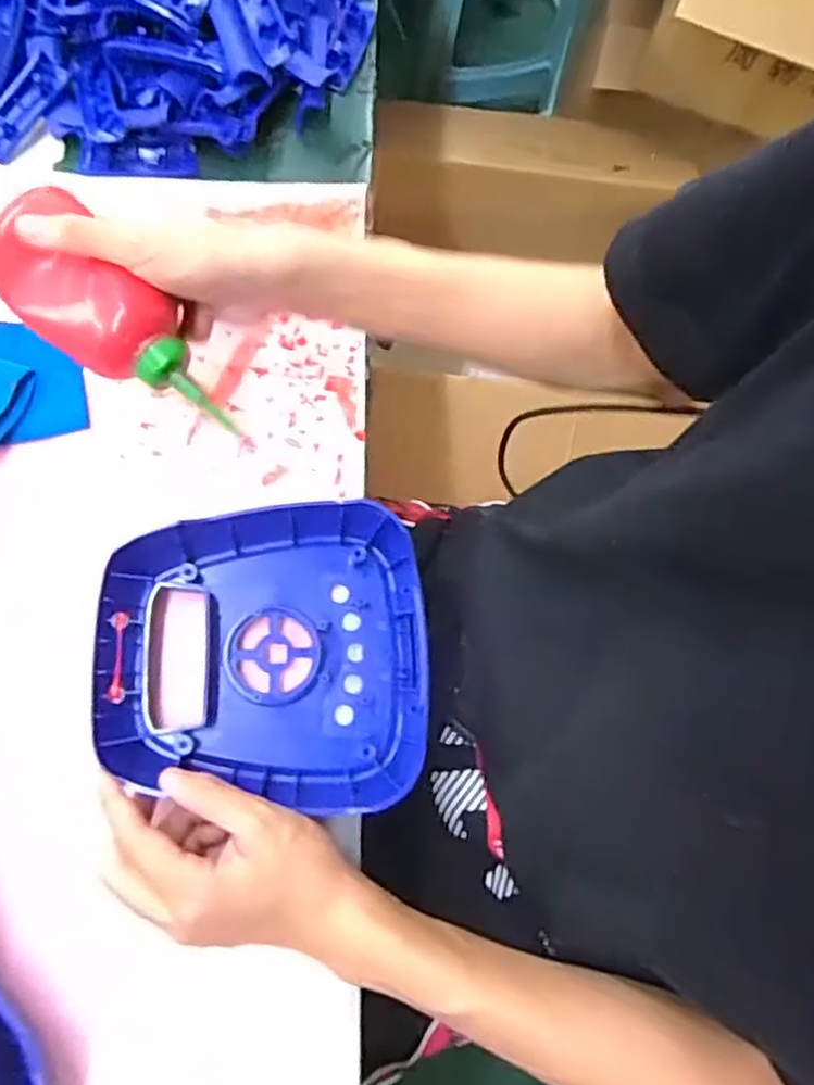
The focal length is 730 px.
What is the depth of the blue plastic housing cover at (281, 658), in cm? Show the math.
Edges: (93, 658), (428, 658)
Physical span ≈ 19.0 cm
Span in pixels = 428 - 93 = 335 px
Distance from the camera = focal length × physical span / span in pixels = 730 × 19.0 / 335 = 41.4 cm
